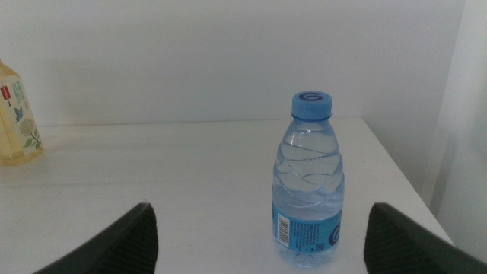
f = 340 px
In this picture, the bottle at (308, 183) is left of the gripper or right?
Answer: Right.
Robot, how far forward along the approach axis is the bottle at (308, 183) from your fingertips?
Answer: 14.8 cm.
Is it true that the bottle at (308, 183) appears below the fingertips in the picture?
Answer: No.
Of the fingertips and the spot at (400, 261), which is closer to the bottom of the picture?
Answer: The spot at (400, 261).
